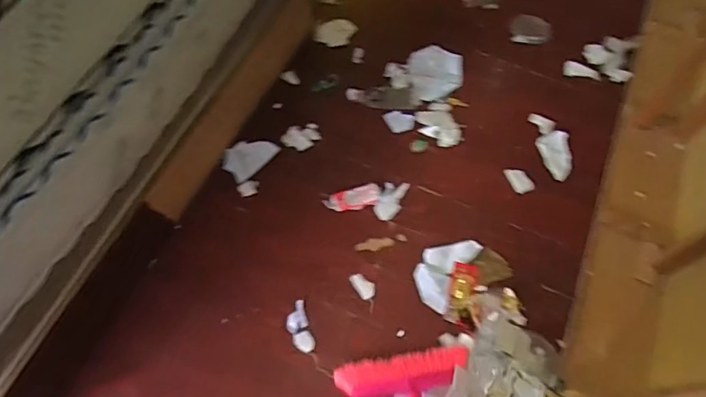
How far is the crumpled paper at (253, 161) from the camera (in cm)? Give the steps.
Edges: (235, 182), (277, 145)
Physical size: about 17.5 cm
Apparent size = sqrt((277 - 235)^2 + (182 - 145)^2) = 56 px
Focal length: about 500 px
Depth = focal length * physical size / apparent size = 500 * 17.5 / 56 = 156.2 cm
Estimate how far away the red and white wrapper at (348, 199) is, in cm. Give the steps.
Edges: (325, 206), (381, 191)
Physical size: about 17.6 cm
Apparent size = sqrt((381 - 325)^2 + (206 - 191)^2) = 58 px
Depth = focal length * physical size / apparent size = 500 * 17.6 / 58 = 151.7 cm
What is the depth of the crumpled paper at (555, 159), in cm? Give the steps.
Edges: (555, 130), (555, 180)
Physical size: about 16.5 cm
Apparent size = 180 - 130 = 50 px
Depth = focal length * physical size / apparent size = 500 * 16.5 / 50 = 165.0 cm
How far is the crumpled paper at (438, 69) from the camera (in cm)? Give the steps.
Edges: (408, 73), (463, 73)
Physical size: about 19.5 cm
Apparent size = 463 - 408 = 55 px
Depth = focal length * physical size / apparent size = 500 * 19.5 / 55 = 177.3 cm
